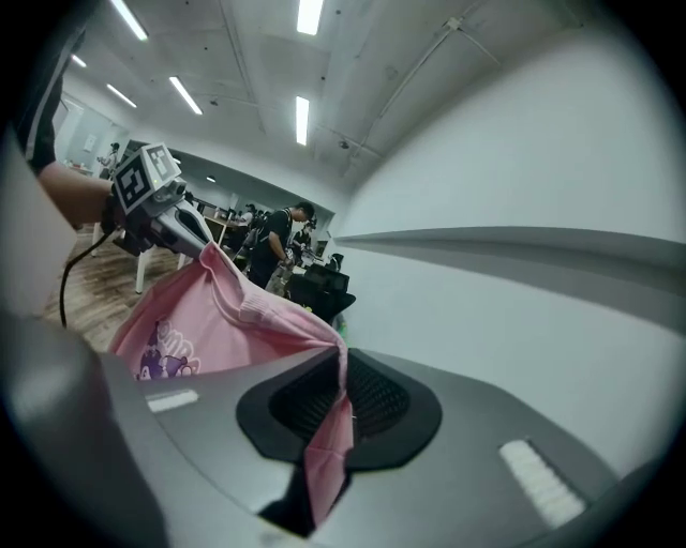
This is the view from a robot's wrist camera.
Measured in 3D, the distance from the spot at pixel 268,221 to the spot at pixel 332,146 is 2.40 meters.
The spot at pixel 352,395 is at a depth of 0.10 meters.
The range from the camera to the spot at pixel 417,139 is 1.45 meters.
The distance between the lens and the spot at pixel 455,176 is 0.78 meters.
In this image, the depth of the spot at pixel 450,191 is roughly 0.78 meters.
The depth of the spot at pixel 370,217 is 1.95 meters.
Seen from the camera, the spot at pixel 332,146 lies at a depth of 2.81 meters.
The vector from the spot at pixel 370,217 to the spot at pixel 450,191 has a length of 1.23 meters.
